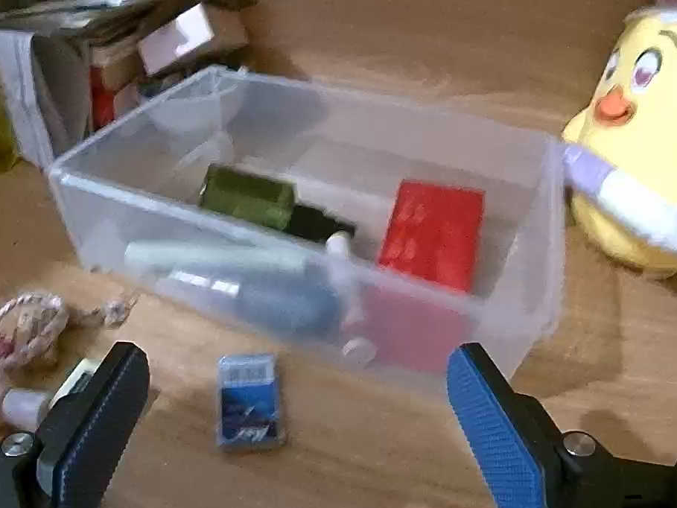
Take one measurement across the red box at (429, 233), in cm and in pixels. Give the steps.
True span ≈ 5.5 cm
Endpoints: (388, 225), (479, 243)
Span in pixels = √((479 − 388)² + (243 − 225)²) = 93 px
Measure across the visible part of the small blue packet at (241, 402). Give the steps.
True span ≈ 3.0 cm
Endpoints: (216, 403), (282, 401)
Span in pixels = √((282 − 216)² + (403 − 401)²) = 66 px
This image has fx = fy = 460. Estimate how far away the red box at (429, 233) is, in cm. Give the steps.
Distance from the camera = focal length × true span ÷ span in pixels = 460 × 5.5 ÷ 93 = 27.2 cm
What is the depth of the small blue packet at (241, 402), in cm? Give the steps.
Distance from the camera = focal length × true span ÷ span in pixels = 460 × 3.0 ÷ 66 = 20.9 cm
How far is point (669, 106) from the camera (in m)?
0.186
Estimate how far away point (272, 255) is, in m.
0.184
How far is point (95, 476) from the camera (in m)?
0.072
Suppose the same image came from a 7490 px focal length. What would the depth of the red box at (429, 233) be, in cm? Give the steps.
Distance from the camera = focal length × true span ÷ span in pixels = 7490 × 5.5 ÷ 93 = 443.0 cm
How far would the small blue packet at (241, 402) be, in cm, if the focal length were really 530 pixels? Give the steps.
Distance from the camera = focal length × true span ÷ span in pixels = 530 × 3.0 ÷ 66 = 24.1 cm
